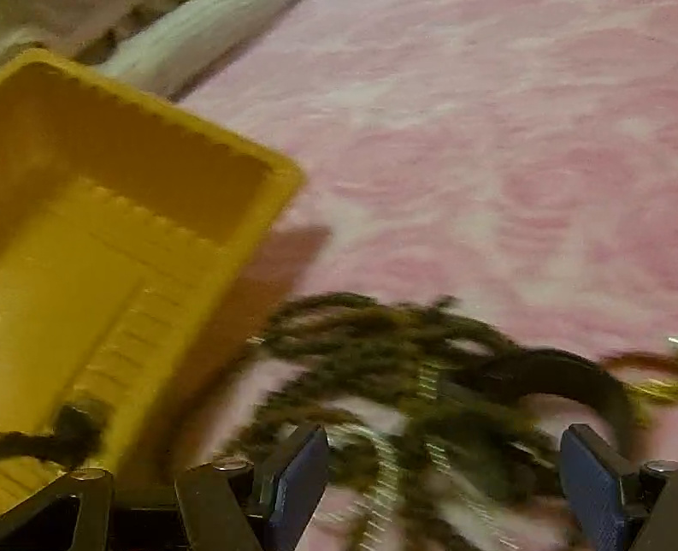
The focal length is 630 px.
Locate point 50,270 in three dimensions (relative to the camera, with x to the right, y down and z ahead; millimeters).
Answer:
(-173, -3, 353)

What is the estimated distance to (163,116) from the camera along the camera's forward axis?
362mm

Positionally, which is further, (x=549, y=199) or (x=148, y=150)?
(x=148, y=150)

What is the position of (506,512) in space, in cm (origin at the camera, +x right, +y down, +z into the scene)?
(5.3, 7.8, 19.4)

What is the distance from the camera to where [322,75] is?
0.639 m

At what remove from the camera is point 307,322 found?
0.304m

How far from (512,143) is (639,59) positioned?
0.519 ft

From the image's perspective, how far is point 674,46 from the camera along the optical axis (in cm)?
44.1

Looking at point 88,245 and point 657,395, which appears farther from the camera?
point 88,245

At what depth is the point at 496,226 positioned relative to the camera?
1.063 feet

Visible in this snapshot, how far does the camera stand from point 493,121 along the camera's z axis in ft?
1.394

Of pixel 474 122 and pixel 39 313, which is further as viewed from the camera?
pixel 474 122

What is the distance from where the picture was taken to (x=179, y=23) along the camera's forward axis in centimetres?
74.4

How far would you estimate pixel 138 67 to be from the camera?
664 millimetres

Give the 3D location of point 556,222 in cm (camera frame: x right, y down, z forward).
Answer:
(10.9, -2.7, 30.9)

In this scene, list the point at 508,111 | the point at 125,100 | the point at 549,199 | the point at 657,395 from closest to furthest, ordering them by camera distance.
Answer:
the point at 657,395
the point at 549,199
the point at 125,100
the point at 508,111

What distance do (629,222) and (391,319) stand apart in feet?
0.420

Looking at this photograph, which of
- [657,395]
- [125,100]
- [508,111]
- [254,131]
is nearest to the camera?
[657,395]

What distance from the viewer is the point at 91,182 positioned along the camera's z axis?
396mm

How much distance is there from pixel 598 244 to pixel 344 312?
0.406ft

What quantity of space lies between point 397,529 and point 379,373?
0.234 ft

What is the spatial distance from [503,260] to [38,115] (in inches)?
11.99

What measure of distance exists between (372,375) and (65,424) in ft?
0.442
